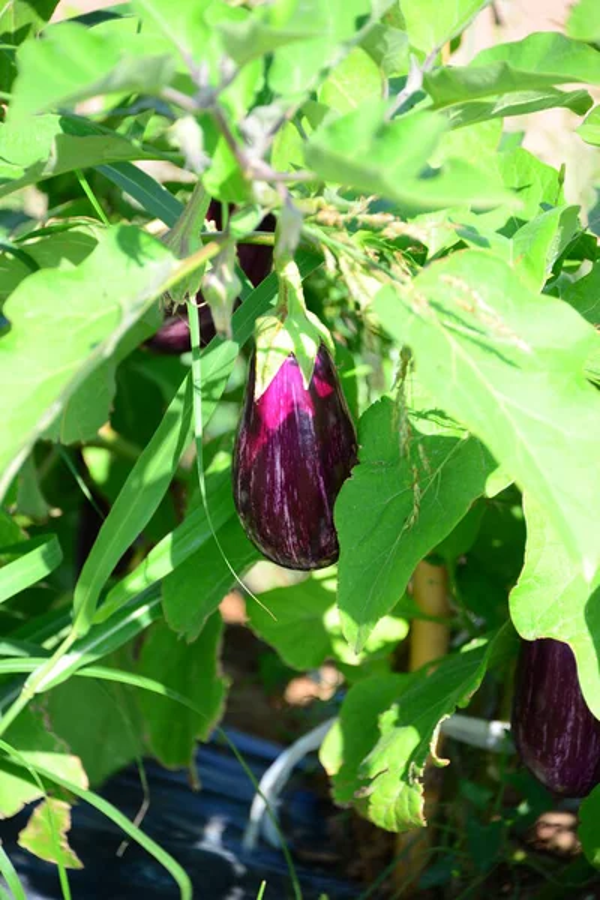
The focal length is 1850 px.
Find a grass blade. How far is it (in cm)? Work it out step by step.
Position in the image: (167, 452)
Endpoints: (77, 632), (302, 254)
Size in the image = sqrt((302 - 77)^2 + (632 - 254)^2) = 440 px
Physical size: about 28.7 cm
Depth = focal length * physical size / size in the image = 1850 * 28.7 / 440 = 120.7 cm
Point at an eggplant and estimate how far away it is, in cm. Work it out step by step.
Position in the image: (293, 462)
Endpoints: (287, 567), (293, 354)
Size in the image = sqrt((293 - 287)^2 + (567 - 354)^2) = 213 px
Physical size: about 13.1 cm
Depth = focal length * physical size / size in the image = 1850 * 13.1 / 213 = 113.8 cm
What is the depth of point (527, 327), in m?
0.95
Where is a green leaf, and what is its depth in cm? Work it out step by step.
Position in the image: (399, 506)
Endpoints: (348, 641), (417, 356)
Size in the image = sqrt((417 - 348)^2 + (641 - 356)^2) = 293 px
Physical size: about 18.1 cm
Depth = focal length * physical size / size in the image = 1850 * 18.1 / 293 = 114.3 cm
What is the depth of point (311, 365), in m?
1.12
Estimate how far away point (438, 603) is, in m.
1.56
